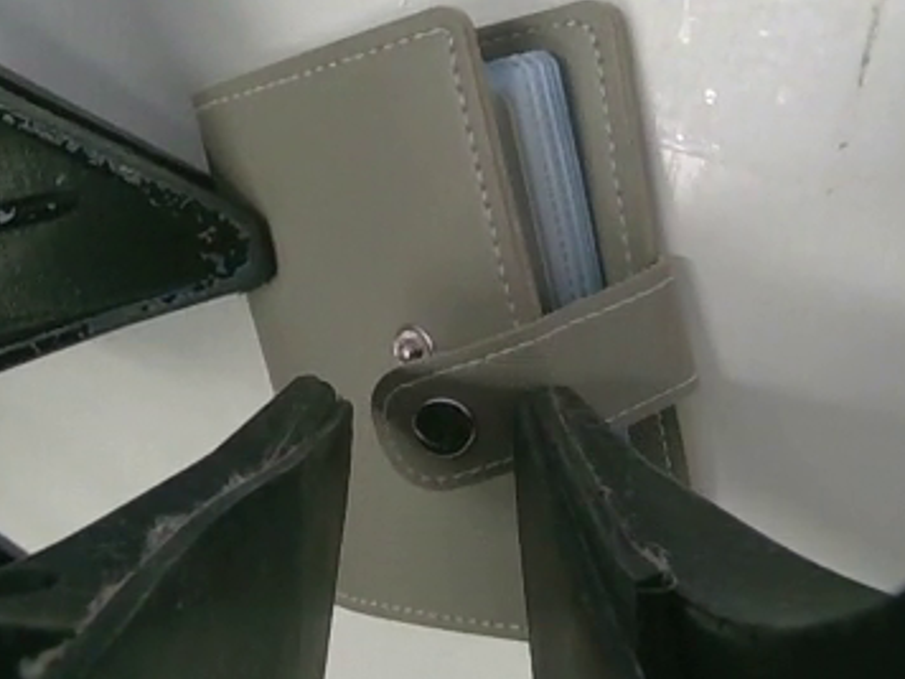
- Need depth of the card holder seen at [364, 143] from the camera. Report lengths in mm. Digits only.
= 163
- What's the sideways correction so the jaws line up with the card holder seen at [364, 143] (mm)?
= left: 11
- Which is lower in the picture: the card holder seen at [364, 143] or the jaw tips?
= the jaw tips
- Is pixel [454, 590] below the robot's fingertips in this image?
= yes
